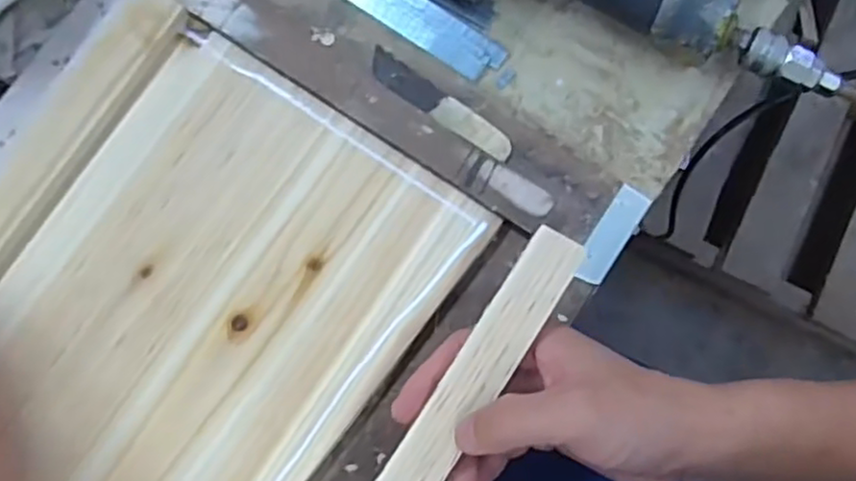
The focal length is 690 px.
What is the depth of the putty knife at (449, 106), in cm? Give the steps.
Edges: (371, 60), (510, 155)
Actual span across the view: about 10.1 cm
Span in pixels = sqrt((510 - 371)^2 + (155 - 60)^2) = 168 px
Depth = focal length * actual span / span in pixels = 690 * 10.1 / 168 = 41.5 cm
